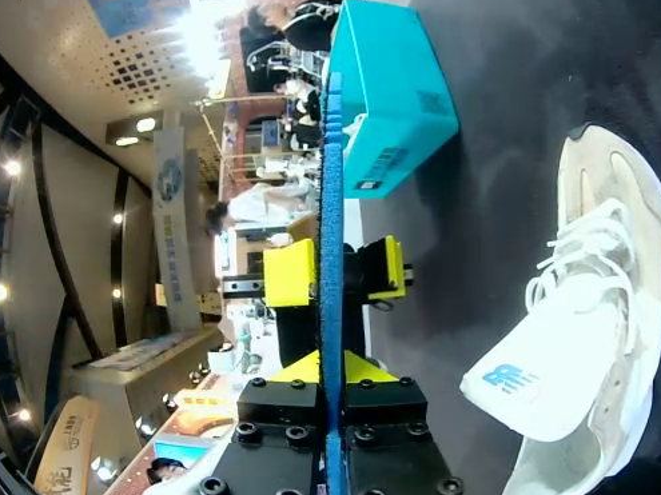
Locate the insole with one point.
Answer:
(331, 188)

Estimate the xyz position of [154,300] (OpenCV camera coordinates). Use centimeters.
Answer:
(-531.5, 159.8, 717.1)

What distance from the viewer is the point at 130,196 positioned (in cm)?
643.2

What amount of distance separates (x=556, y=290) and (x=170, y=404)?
621.5cm

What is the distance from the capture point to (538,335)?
0.106 metres

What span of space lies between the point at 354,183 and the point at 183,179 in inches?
275.03

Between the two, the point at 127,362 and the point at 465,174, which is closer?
the point at 465,174

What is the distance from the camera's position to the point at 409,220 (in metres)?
0.558

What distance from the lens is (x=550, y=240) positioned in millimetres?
215

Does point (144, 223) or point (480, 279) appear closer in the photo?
point (480, 279)

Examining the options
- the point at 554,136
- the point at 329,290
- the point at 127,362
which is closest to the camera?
the point at 329,290

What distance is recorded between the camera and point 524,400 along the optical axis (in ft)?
0.267

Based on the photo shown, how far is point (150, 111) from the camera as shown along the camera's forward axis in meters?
5.248

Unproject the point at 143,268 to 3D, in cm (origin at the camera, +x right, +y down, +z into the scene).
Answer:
(-557.1, 62.5, 703.0)

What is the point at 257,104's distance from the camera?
5.635 m

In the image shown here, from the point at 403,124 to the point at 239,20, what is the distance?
643.8 centimetres

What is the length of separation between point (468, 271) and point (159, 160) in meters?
7.550

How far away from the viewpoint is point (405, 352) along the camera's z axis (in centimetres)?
60.0
